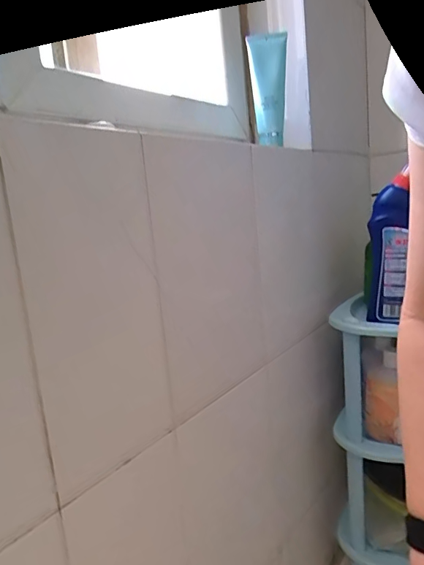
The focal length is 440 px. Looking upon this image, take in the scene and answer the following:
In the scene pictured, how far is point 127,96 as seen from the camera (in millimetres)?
719

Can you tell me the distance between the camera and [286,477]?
0.725 m

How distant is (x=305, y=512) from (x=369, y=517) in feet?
0.358

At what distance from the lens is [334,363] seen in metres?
0.879

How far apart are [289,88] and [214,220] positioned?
1.006ft

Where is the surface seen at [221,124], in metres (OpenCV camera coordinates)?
(0.016, -0.261, 0.724)

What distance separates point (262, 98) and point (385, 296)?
14.60 inches

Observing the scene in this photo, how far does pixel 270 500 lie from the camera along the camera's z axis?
684 mm

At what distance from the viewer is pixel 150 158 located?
43.3cm

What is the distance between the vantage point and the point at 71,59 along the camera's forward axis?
62.7 centimetres

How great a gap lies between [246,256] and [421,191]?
0.307 m

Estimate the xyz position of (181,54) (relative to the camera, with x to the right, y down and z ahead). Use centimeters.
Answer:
(-6.7, -50.6, 97.4)

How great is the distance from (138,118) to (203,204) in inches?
13.20

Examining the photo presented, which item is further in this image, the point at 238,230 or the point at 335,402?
the point at 335,402

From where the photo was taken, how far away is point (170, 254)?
1.698 ft

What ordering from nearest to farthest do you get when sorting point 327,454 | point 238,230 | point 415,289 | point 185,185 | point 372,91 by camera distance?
point 415,289, point 185,185, point 238,230, point 327,454, point 372,91

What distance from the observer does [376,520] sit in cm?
76.1

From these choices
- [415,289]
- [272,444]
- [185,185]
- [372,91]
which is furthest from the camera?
[372,91]

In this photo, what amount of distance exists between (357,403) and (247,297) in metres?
0.269

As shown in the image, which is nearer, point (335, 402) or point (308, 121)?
point (308, 121)

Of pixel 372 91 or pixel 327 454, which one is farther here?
pixel 372 91

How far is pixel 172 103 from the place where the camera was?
0.924 m

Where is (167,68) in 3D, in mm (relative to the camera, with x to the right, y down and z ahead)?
(-92, -441, 903)
